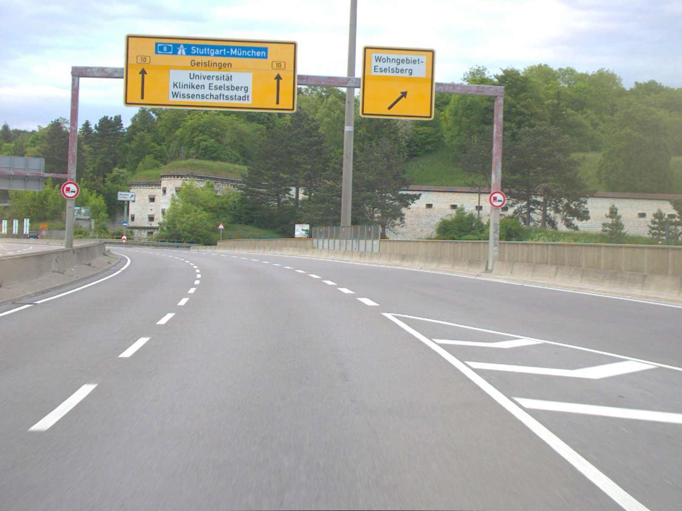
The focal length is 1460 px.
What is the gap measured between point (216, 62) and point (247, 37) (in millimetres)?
2583

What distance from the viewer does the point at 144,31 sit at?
1916 inches

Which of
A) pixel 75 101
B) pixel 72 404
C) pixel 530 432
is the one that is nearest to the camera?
pixel 530 432

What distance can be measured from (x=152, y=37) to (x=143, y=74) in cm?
126

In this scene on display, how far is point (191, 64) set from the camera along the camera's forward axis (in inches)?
1922

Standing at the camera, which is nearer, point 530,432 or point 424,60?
point 530,432

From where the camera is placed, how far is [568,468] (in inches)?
373

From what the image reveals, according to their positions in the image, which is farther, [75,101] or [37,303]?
[75,101]

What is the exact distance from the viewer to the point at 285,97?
49123 mm

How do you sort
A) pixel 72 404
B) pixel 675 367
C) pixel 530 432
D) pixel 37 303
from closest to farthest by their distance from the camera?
pixel 530 432, pixel 72 404, pixel 675 367, pixel 37 303

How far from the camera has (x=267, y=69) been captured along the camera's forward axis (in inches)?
1931

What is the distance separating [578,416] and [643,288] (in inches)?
911

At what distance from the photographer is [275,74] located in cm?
4907

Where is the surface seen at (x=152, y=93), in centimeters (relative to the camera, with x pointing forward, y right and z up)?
(4875, -629, 538)

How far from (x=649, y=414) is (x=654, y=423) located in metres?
0.52

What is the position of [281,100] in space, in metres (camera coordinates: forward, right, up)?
(49.10, -2.01, 5.18)

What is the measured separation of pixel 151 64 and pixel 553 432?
39.3 m

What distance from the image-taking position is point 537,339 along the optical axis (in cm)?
1983

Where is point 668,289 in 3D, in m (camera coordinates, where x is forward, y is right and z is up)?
(33.59, 7.55, -0.78)

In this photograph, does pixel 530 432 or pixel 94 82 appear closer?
pixel 530 432

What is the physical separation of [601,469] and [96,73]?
41420 millimetres

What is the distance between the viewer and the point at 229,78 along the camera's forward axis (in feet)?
161

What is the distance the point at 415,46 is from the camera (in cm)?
4940
